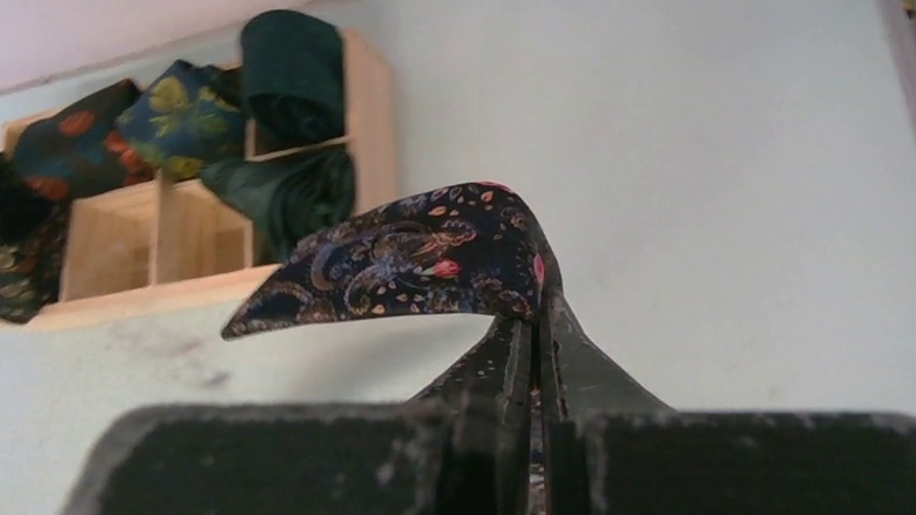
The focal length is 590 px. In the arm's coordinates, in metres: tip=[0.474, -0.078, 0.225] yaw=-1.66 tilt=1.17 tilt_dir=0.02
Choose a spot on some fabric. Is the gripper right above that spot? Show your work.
Fabric: pixel (73, 158)
Spot straight below the gripper: (535, 302)
Offset right in the image ~ -0.343 m
Offset up in the image ~ 0.126 m
Image right, in the arm's axes = (cos(yaw), sin(yaw)) = (cos(-1.66), sin(-1.66)) = (-0.089, -0.996)
Image up, in the arm's axes = (-sin(yaw), cos(yaw)) = (0.996, -0.089)
Move = offset right * image right + offset up * image up = -0.343 * (-0.089, -0.996) + 0.126 * (0.996, -0.089) = (0.156, 0.330) m
Goal = tip + move = (0.474, -0.078) + (0.156, 0.330) = (0.630, 0.252) m
Length of the move = sqrt(0.156**2 + 0.330**2) = 0.365 m
Lined up (within 0.02 m)? 0.365 >= 0.02, so no
